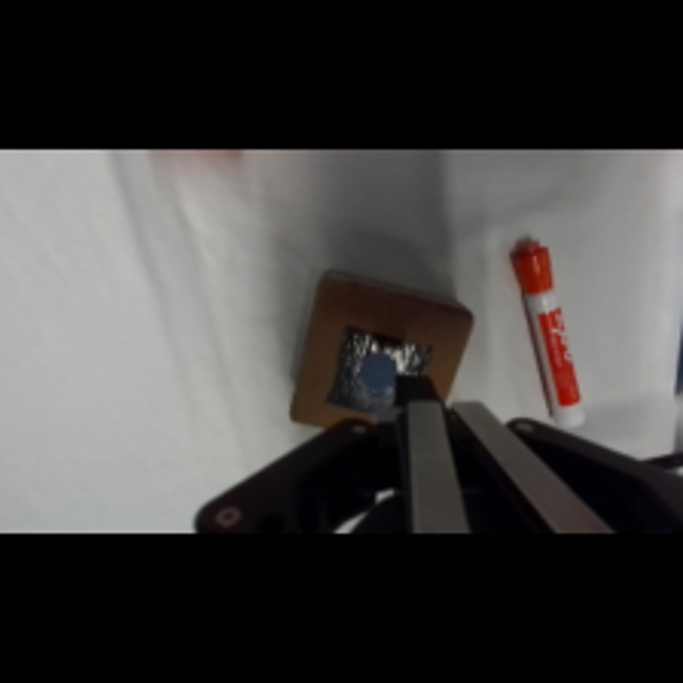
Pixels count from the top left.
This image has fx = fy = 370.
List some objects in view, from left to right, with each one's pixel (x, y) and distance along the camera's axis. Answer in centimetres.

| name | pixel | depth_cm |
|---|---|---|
| brown wooden square block | [343, 303] | 19.9 |
| red and white marker | [532, 266] | 21.7 |

